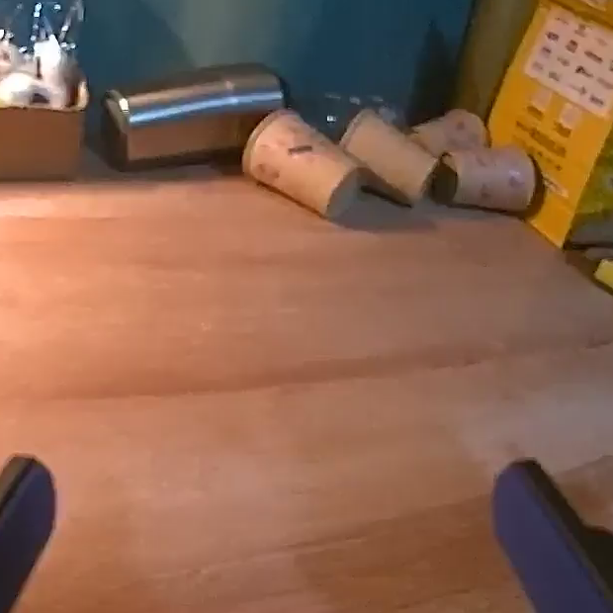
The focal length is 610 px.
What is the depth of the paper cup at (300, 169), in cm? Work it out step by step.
Actual size ≈ 5.8 cm
Opposite edges: (284, 193), (324, 137)
Size in pixels = sqrt((324 - 284)^2 + (193 - 137)^2) = 69 px
Depth = focal length * actual size / size in pixels = 610 * 5.8 / 69 = 51.3 cm
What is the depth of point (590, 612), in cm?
7.2
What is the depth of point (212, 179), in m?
0.524
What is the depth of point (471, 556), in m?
0.268
